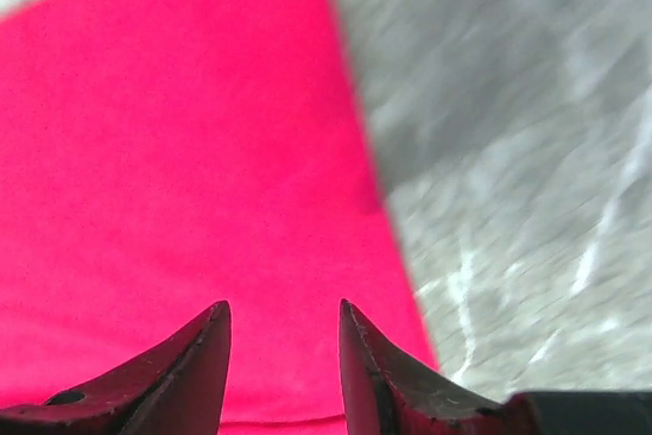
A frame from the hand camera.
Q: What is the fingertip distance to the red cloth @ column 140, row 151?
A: I estimate 77 mm.
